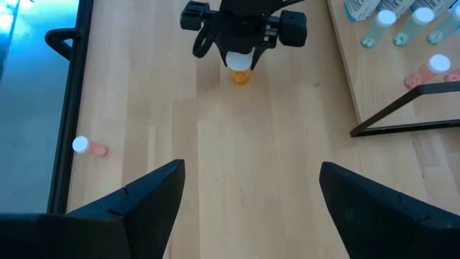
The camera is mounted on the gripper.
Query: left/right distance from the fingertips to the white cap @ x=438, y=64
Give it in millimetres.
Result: 278 right
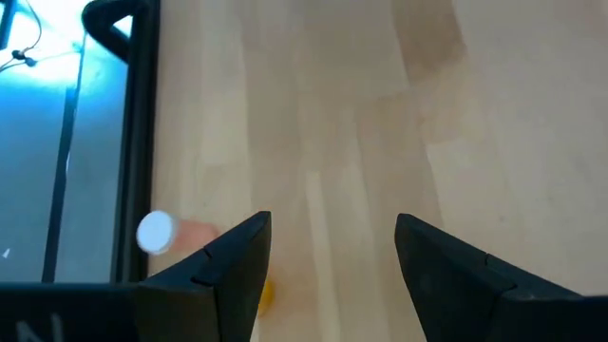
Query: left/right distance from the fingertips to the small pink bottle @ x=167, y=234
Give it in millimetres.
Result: 99 left
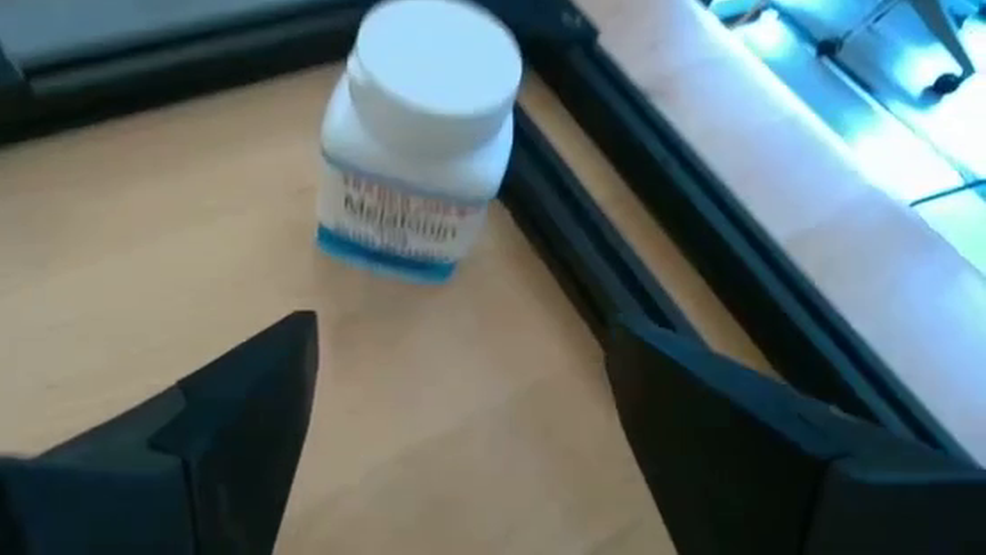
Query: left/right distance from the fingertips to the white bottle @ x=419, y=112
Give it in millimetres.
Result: 10 left
